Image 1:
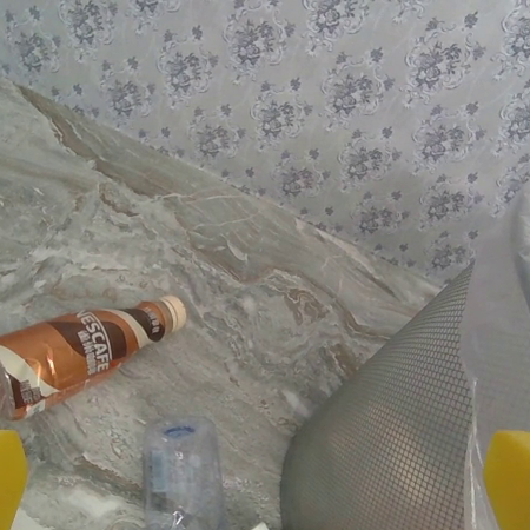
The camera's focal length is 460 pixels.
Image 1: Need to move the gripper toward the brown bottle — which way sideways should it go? left
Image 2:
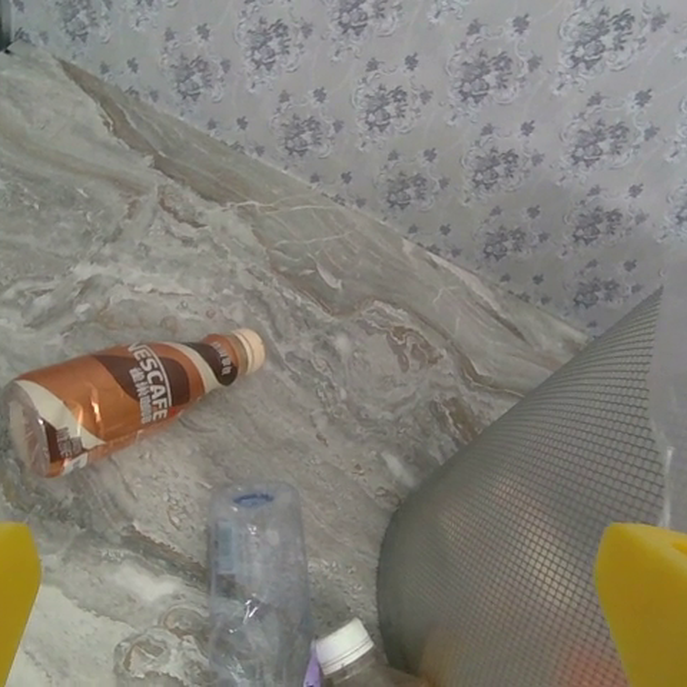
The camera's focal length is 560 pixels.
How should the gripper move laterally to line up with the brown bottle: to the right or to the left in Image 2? left
